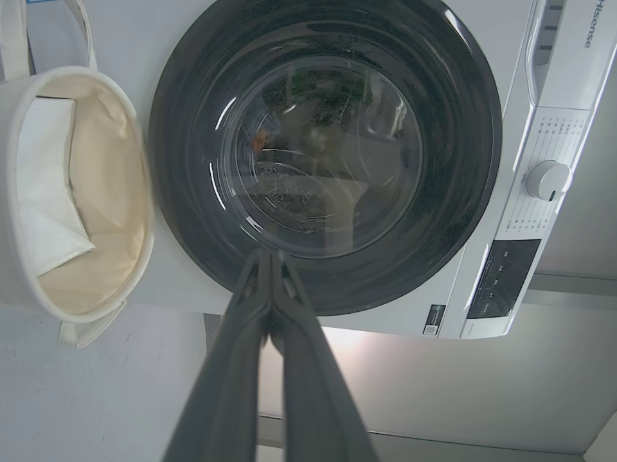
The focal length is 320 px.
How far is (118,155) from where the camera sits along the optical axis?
45.6cm

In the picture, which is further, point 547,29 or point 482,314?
point 482,314

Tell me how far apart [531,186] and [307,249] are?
329mm

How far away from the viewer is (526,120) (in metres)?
0.419

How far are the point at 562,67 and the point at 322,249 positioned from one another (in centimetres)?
38.9

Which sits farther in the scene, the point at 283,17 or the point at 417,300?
the point at 417,300

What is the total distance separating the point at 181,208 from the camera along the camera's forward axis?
0.469m

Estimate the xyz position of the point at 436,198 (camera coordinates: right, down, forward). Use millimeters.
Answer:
(174, -45, 451)

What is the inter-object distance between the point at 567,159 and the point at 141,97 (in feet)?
1.951

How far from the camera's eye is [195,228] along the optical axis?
0.484 meters

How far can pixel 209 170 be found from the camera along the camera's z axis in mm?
472

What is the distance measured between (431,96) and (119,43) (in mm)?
424

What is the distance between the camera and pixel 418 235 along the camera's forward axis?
0.474m

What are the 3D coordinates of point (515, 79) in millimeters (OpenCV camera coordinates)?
(252, -186, 397)

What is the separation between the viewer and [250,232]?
51.6 centimetres

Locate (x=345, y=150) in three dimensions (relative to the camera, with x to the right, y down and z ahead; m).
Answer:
(0.053, -0.119, 0.474)

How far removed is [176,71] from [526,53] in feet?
1.409

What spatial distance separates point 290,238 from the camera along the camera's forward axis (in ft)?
1.743

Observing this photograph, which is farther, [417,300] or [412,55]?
[417,300]

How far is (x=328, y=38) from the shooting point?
1.310ft

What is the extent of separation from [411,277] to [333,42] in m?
0.347
